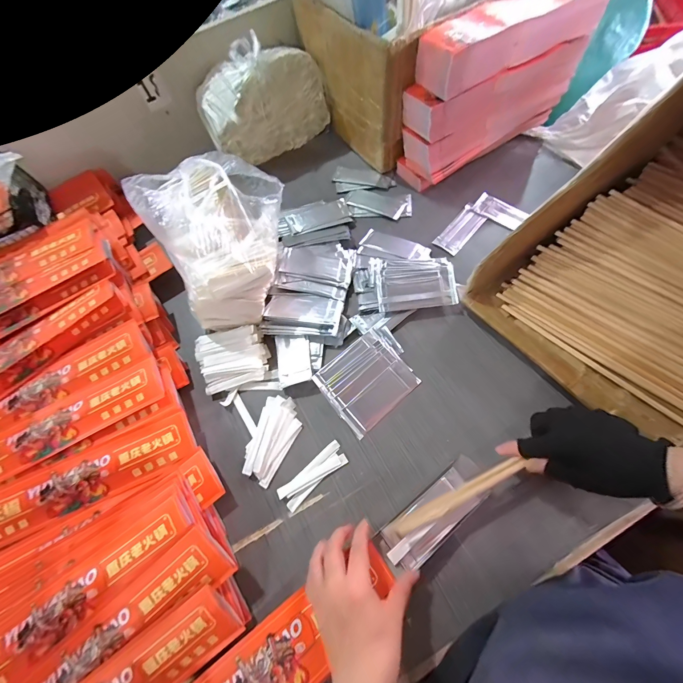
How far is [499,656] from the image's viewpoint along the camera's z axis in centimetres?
23.4

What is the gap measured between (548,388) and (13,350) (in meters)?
0.78

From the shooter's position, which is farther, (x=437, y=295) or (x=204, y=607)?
(x=437, y=295)

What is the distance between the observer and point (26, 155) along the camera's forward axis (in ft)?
1.84

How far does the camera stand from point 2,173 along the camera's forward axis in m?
0.49

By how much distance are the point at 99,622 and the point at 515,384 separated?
58.0cm

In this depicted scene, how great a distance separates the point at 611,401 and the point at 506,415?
0.417ft

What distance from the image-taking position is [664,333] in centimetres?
39.7

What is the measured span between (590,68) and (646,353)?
780 mm

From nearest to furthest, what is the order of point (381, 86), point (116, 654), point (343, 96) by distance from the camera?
point (116, 654) → point (381, 86) → point (343, 96)

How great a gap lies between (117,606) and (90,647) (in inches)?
1.75

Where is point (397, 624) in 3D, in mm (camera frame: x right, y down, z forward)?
(52, 266, 289)

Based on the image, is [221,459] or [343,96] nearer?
[221,459]

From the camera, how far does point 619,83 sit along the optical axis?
696mm

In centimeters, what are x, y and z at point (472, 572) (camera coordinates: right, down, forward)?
(15.2, 26.9, 35.8)

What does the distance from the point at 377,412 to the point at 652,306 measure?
15.43 inches

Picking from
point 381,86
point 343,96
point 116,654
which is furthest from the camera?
point 343,96

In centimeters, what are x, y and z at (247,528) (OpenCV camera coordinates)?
(-12.4, 24.7, 40.7)

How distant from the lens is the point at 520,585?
35.3 cm

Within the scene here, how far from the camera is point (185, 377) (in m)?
0.49

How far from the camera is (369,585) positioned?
0.982 feet

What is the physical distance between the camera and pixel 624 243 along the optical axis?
42.8cm
